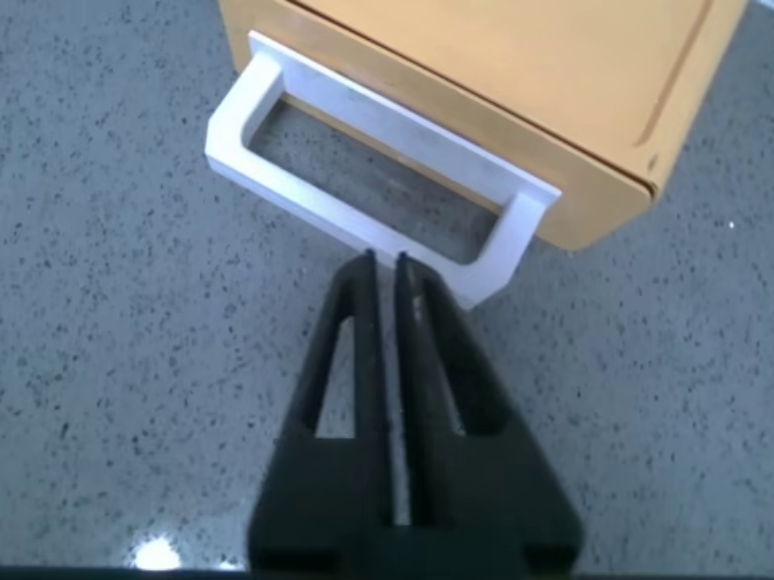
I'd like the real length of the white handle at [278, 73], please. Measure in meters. It's about 0.145 meters long.
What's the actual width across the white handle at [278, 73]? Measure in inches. Close to 2.4 inches.
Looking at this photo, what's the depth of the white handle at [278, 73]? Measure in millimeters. 236 millimeters or so.
